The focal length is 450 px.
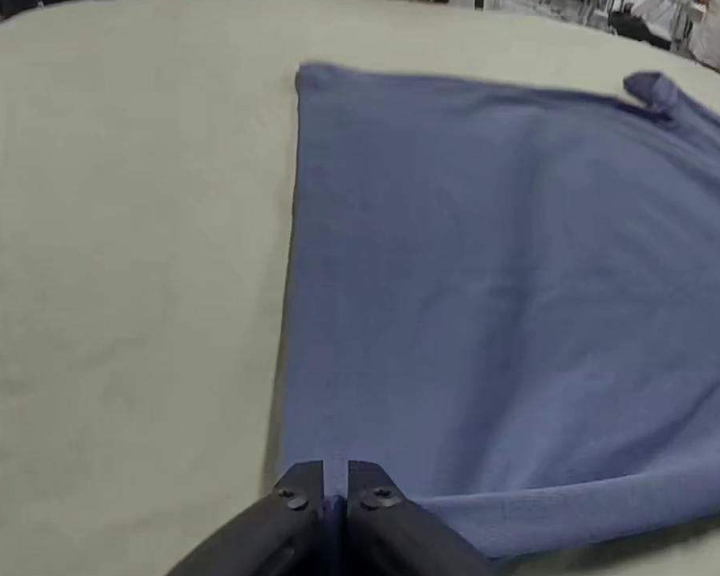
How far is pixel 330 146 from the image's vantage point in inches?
13.04

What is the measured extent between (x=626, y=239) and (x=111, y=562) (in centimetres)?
35.5

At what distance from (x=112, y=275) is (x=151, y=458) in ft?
0.367

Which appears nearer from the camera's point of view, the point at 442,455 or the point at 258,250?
the point at 442,455

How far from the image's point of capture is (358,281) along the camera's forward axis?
0.239 metres

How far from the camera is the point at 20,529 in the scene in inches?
4.97

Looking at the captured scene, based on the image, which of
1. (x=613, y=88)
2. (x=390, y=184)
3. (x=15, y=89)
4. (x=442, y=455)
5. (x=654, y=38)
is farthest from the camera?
(x=654, y=38)

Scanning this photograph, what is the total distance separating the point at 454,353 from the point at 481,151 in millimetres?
208

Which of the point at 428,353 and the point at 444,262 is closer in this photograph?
the point at 428,353

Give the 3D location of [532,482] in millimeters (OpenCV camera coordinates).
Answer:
(72, 80, 167)

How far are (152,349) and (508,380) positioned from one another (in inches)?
6.60

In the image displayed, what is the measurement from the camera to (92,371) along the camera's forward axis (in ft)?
0.595

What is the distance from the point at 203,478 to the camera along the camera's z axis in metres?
0.158

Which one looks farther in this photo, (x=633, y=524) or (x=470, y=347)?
(x=470, y=347)

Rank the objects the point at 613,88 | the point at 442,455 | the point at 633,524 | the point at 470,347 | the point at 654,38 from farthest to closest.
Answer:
the point at 654,38 → the point at 613,88 → the point at 470,347 → the point at 442,455 → the point at 633,524

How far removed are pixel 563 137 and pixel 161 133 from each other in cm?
36.7

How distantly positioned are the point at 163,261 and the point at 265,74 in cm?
29.7

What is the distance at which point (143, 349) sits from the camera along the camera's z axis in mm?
194

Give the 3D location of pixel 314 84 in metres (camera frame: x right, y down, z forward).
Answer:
(-0.044, -0.201, 0.413)

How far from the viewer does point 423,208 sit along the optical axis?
0.949 feet

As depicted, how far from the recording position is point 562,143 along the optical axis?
382mm

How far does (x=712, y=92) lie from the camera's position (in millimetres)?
725

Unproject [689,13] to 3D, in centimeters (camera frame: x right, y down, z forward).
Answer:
(376.7, -301.7, 354.5)
